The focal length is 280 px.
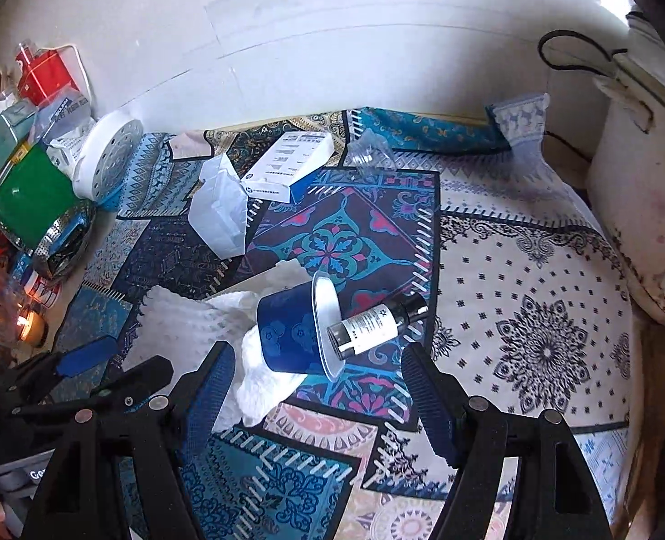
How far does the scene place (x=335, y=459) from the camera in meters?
0.16

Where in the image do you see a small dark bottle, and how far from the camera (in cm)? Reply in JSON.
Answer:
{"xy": [376, 324], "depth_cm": 18.2}

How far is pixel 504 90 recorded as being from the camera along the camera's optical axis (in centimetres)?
23.2

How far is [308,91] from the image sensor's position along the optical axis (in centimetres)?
31.3

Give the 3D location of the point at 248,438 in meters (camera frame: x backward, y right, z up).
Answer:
(-0.176, -0.061, -0.126)

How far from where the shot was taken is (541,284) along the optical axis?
19.7cm

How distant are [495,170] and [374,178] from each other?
0.15m

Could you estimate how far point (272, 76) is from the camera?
0.992 ft

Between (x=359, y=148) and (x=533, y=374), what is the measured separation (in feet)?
0.87

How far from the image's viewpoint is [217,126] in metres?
0.39

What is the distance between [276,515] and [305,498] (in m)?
0.03

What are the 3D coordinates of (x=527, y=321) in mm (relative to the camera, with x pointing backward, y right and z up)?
(-184, 159, -40)

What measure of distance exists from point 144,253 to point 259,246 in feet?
0.61

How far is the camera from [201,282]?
268 millimetres

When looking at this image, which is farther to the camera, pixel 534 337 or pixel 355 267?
pixel 355 267

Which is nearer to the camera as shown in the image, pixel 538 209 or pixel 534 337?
pixel 534 337

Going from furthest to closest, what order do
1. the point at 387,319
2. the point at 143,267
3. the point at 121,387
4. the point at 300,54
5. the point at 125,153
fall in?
the point at 125,153 → the point at 143,267 → the point at 300,54 → the point at 387,319 → the point at 121,387

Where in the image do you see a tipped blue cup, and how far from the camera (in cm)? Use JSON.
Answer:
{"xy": [292, 335], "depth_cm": 15.2}

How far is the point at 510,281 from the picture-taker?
20.6cm
